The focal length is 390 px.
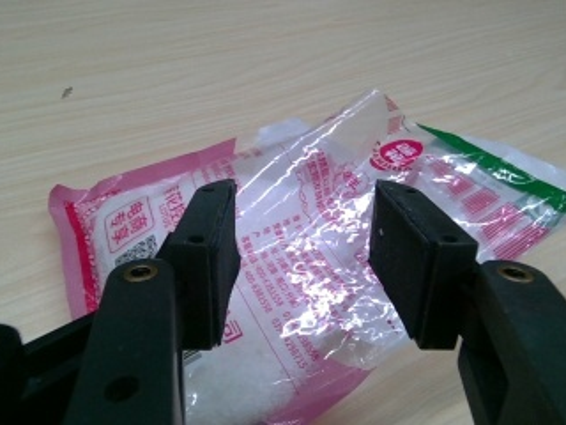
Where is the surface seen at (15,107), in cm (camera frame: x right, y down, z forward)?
(-19.1, -7.5, 27.1)

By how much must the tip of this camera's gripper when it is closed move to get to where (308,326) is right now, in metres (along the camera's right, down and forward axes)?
(0.001, 0.042, 0.037)

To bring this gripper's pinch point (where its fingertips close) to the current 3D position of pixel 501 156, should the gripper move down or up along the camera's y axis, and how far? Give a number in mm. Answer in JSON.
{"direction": "up", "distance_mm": 29}

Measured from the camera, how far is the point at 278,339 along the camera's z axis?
146 mm

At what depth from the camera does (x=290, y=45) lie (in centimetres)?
36.1

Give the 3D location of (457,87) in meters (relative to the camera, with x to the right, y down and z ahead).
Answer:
(0.150, -0.108, 0.331)

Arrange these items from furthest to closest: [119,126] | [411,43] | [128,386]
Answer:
[411,43] > [119,126] > [128,386]

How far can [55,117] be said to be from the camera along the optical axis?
26.6cm

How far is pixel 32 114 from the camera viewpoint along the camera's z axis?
0.27m

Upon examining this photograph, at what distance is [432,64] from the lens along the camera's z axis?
35.5 cm

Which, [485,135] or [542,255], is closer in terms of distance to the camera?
[542,255]

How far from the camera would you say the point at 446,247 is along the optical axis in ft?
0.25

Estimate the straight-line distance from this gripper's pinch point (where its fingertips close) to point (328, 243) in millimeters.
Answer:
61

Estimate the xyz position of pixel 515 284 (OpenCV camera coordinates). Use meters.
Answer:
(0.042, 0.013, 0.069)

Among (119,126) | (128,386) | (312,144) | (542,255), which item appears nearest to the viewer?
(128,386)

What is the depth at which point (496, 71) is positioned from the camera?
35.5cm

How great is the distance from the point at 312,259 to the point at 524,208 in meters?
0.09

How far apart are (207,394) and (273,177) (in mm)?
93

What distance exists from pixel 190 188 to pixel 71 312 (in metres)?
0.07

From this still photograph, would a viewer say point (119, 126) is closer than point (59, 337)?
No

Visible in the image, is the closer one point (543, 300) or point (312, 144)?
point (543, 300)

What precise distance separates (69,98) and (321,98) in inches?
7.47

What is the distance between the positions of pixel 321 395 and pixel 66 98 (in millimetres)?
271

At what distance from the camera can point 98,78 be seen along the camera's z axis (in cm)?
30.2

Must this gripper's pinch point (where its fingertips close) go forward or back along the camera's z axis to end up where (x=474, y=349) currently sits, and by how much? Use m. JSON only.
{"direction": "back", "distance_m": 0.038}

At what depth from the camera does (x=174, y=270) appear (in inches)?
3.07

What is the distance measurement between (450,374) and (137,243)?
0.485 feet
